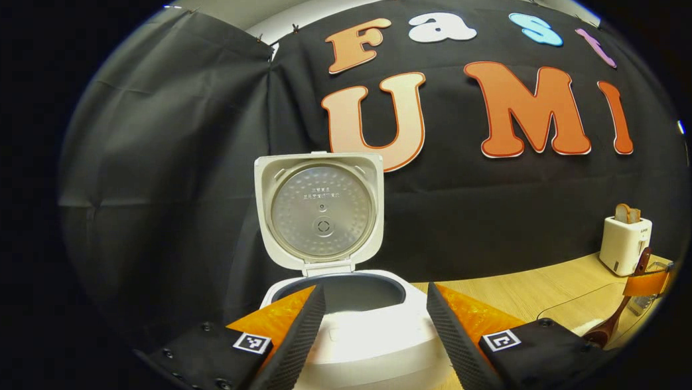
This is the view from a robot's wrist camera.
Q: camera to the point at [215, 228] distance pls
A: ~0.567 m
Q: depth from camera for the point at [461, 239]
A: ~0.487 m
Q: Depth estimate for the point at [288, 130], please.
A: ~0.782 m
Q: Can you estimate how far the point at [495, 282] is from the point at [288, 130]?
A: ~0.924 m
